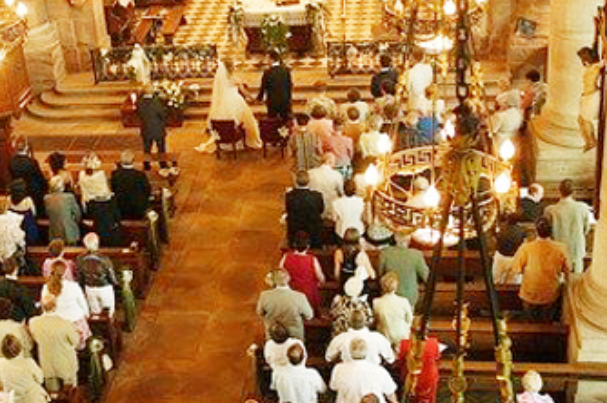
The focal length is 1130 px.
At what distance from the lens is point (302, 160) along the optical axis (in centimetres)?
1516

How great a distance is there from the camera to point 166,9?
87.0 feet

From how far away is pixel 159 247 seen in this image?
15.2m

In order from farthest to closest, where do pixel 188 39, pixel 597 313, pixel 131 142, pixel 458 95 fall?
pixel 188 39, pixel 131 142, pixel 597 313, pixel 458 95

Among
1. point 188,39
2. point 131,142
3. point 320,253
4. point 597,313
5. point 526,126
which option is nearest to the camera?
point 597,313

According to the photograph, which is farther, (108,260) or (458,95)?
(108,260)

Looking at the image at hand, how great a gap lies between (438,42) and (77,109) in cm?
1077

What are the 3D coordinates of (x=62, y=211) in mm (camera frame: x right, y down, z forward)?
(-3014, 132, 13953)

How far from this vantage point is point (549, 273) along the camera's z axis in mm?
12188

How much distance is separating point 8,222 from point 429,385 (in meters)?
5.54

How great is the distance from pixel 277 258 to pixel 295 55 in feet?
26.9

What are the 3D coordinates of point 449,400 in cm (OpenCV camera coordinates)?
(152, 209, 1226)

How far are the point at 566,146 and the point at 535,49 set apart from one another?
4.47 metres

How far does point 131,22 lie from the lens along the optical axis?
80.7 ft

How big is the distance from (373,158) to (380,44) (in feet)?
21.8

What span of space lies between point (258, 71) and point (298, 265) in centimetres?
1001

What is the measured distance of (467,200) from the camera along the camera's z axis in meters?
5.28

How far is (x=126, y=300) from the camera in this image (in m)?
13.5

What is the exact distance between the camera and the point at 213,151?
18.2 meters

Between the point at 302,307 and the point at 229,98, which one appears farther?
the point at 229,98

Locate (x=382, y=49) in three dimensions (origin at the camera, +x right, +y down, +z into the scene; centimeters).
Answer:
(141, -273, 2048)

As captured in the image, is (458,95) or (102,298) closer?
(458,95)

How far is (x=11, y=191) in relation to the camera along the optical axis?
13.9 meters
